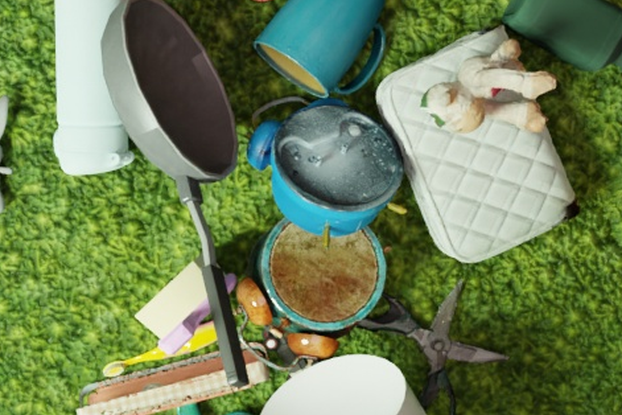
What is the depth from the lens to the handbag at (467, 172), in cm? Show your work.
Opposite edges: (436, 51), (516, 246)
Real size parallel to the image plane ~ 19.3 cm
Size in pixels = sqrt((516 - 436)**2 + (246 - 51)**2) = 211 px
Focal length ~ 1210 px
Distance from the camera = focal length * real size / size in pixels = 1210 * 19.3 / 211 = 110.7 cm
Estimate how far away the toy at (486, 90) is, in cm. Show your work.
Opposite edges: (427, 90), (554, 89)
Real size parallel to the image plane ~ 10.9 cm
Size in pixels = sqrt((554 - 427)**2 + (90 - 89)**2) = 127 px
Distance from the camera = focal length * real size / size in pixels = 1210 * 10.9 / 127 = 103.9 cm
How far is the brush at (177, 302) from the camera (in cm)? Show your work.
Opposite edges: (142, 324), (201, 268)
Real size parallel to the image plane ~ 7.1 cm
Size in pixels = sqrt((201 - 142)**2 + (324 - 268)**2) = 81 px
Distance from the camera = focal length * real size / size in pixels = 1210 * 7.1 / 81 = 106.1 cm
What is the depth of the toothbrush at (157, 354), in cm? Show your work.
Opposite edges: (104, 376), (215, 331)
Real size parallel to the image plane ~ 11.5 cm
Size in pixels = sqrt((215 - 104)**2 + (376 - 331)**2) = 120 px
Distance from the camera = focal length * real size / size in pixels = 1210 * 11.5 / 120 = 116.0 cm
